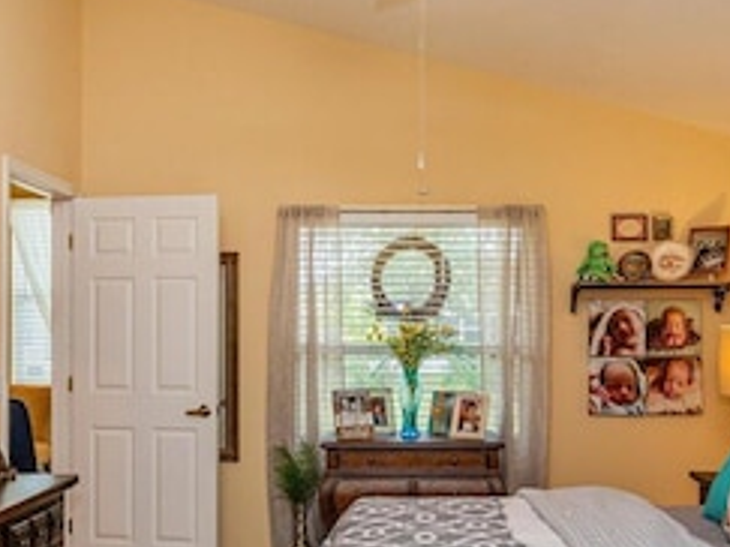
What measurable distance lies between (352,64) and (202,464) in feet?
7.64

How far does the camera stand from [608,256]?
186 inches

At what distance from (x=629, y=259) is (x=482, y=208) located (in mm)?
852

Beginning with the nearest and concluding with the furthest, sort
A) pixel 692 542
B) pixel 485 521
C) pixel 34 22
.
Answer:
pixel 692 542, pixel 485 521, pixel 34 22

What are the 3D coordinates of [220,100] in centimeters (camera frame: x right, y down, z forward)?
(-79, -95, 495)

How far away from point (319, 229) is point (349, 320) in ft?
1.71

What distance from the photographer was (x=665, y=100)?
14.9 ft

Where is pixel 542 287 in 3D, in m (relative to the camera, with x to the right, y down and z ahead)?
(0.98, 0.08, 4.71)

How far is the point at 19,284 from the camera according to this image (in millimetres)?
6317

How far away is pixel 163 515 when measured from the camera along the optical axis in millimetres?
4553

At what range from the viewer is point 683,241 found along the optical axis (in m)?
4.75

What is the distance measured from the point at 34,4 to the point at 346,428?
8.51 feet

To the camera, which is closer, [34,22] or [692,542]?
[692,542]

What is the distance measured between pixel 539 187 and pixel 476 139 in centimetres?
44

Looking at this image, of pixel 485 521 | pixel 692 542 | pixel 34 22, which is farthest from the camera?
pixel 34 22

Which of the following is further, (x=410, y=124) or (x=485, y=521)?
(x=410, y=124)

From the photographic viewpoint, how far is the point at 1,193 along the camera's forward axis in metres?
3.93

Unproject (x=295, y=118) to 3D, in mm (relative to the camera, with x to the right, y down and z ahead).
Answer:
(-370, -846, 4917)

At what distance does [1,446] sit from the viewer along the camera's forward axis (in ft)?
11.6

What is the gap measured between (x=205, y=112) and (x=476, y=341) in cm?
197

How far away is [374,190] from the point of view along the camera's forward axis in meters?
4.85

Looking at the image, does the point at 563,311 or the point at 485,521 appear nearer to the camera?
the point at 485,521

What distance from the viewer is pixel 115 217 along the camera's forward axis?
4.71 m
